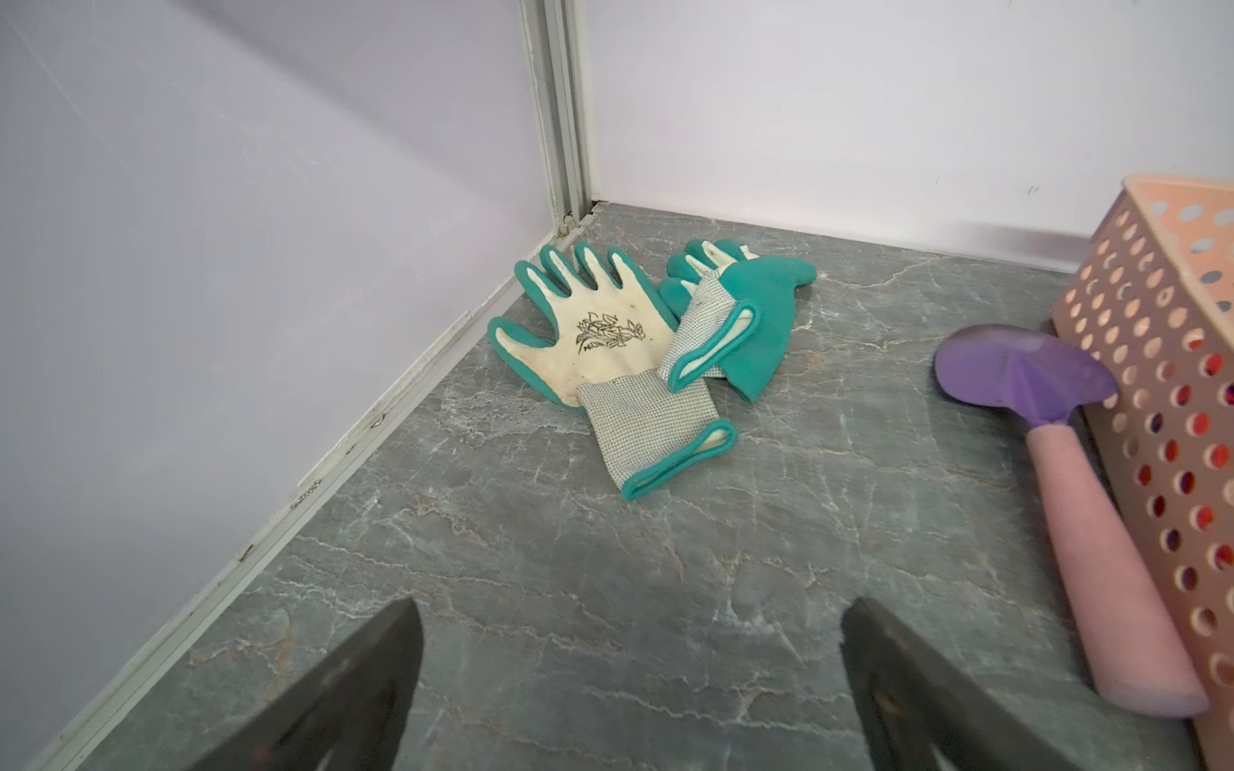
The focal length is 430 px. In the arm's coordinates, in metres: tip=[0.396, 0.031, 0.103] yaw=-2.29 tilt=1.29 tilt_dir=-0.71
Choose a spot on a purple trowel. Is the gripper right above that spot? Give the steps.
Purple trowel: at (1029, 380)
Spot straight below the gripper: (632, 726)
Offset right in the picture ≈ 0.206 m
Offset up in the picture ≈ 0.127 m
Picture right, in the arm's axes = (cos(yaw), sin(yaw)) = (cos(-2.29), sin(-2.29)) = (-0.659, -0.752)
Picture up, in the arm's axes = (-sin(yaw), cos(yaw)) = (0.752, -0.659)
Move = offset right * picture right + offset up * picture up = 0.206 * (-0.659, -0.752) + 0.127 * (0.752, -0.659) = (-0.040, -0.239) m
Goal = tip + move = (0.396, 0.031) + (-0.040, -0.239) = (0.356, -0.208) m
Distance to move = sqrt((-0.040)^2 + (-0.239)^2) = 0.242 m
Lined up (within 0.02 m)? 0.242 >= 0.02, so no
